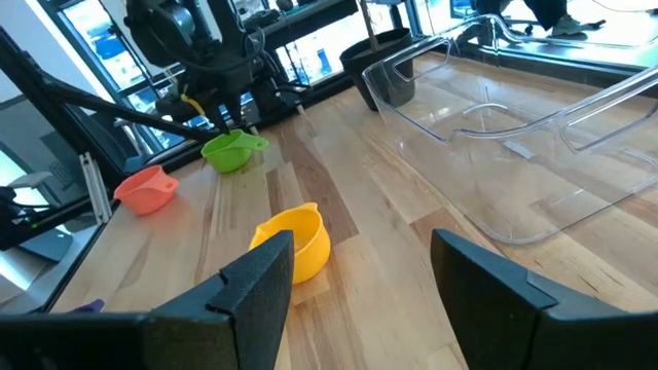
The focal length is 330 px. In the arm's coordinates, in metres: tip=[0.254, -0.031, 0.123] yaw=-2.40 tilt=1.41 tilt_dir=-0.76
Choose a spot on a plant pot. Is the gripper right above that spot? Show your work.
Plant pot: at (360, 57)
Spot straight below the gripper: below the picture
Offset right in the picture ≈ 0.017 m
Offset up in the picture ≈ 0.442 m
Picture right, in the arm's axes = (cos(yaw), sin(yaw)) = (cos(-2.40), sin(-2.40)) = (-0.737, -0.675)
Picture up, in the arm's axes = (-sin(yaw), cos(yaw)) = (0.675, -0.737)
Move = offset right × picture right + offset up × picture up = 0.017 × (-0.737, -0.675) + 0.442 × (0.675, -0.737) = (0.286, -0.337) m
New position = tip + move = (0.254, -0.031) + (0.286, -0.337) = (0.540, -0.368) m
Length of the move = √(0.286² + (-0.337)²) = 0.442 m
Lined up (within 0.02 m)? 0.442 ≥ 0.02, so no
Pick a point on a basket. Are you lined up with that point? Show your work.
Basket: at (536, 169)
Spot straight below the gripper: below the picture
Offset right in the picture ≈ 0.138 m
Offset up in the picture ≈ 0.189 m
Picture right, in the arm's axes = (cos(yaw), sin(yaw)) = (cos(-2.40), sin(-2.40)) = (-0.737, -0.675)
Picture up, in the arm's axes = (-sin(yaw), cos(yaw)) = (0.675, -0.737)
Move = offset right × picture right + offset up × picture up = 0.138 × (-0.737, -0.675) + 0.189 × (0.675, -0.737) = (0.026, -0.232) m
New position = tip + move = (0.254, -0.031) + (0.026, -0.232) = (0.280, -0.263) m
Length of the move = √(0.026² + (-0.232)²) = 0.233 m
Lined up (within 0.02 m)? 0.233 ≥ 0.02, so no
